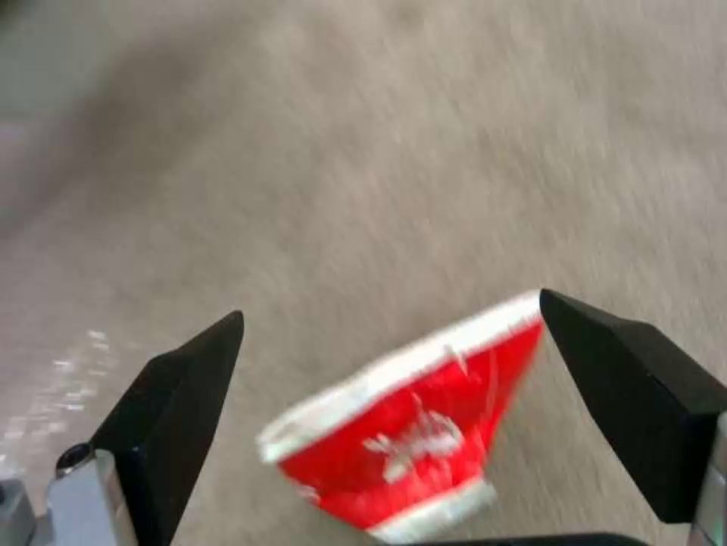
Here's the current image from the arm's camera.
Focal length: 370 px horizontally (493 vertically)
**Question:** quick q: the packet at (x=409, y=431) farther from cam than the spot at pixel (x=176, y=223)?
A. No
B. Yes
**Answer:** A.

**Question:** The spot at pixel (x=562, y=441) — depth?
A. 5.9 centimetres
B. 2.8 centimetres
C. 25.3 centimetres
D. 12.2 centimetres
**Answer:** C.

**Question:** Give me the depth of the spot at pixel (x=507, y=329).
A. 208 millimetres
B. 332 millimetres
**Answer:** A.

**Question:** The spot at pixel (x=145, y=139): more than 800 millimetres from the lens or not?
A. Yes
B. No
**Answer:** B.

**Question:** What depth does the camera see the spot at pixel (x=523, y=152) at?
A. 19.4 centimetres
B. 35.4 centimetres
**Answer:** B.

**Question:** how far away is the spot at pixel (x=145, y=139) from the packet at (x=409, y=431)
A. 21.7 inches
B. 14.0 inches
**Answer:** B.

